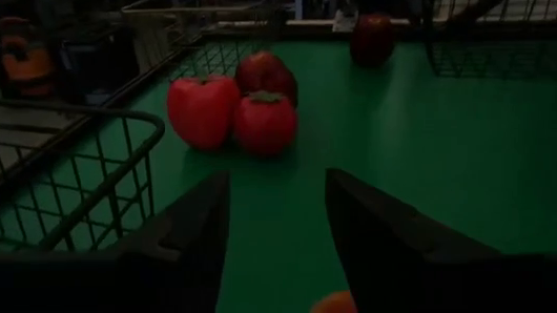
Wiping the photo from its right edge toward its left edge, which gets reached sooner, the dark apple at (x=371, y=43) or the round red tomato at (x=203, y=99)?
the dark apple
Would the dark apple be cut away before the middle if you cropped the photo bit by bit from its left side?
no
With two side-by-side cameras at this spot, which would have the bigger pixel offset between views: the dark apple or the round red tomato at (x=203, y=99)?
the round red tomato
A robot ignoring depth compares the image sizes of the round red tomato at (x=203, y=99) and the dark apple. Would it underestimate or overestimate the true size of the round red tomato at (x=203, y=99) relative to the dark apple?
overestimate
